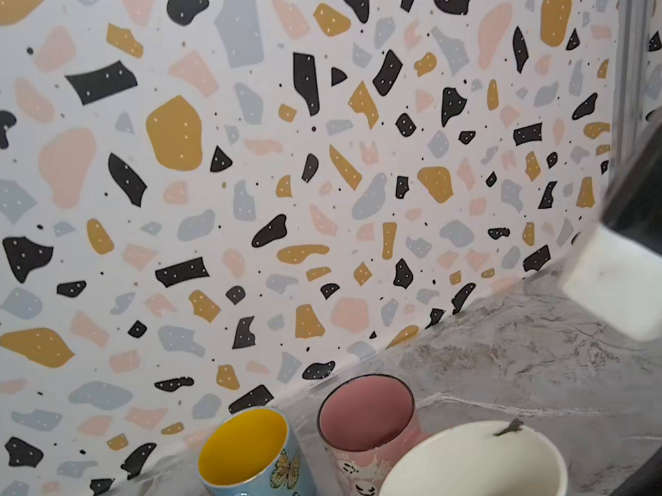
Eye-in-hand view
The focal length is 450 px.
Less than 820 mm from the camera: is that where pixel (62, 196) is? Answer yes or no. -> Yes.
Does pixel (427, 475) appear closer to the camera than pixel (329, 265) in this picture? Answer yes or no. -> Yes.
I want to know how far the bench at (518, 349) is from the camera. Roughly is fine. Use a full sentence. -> Along the camera's viewing axis, the bench at (518, 349) is 546 mm out.
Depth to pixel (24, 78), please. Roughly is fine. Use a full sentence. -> From the lens, pixel (24, 78) is about 454 mm away.
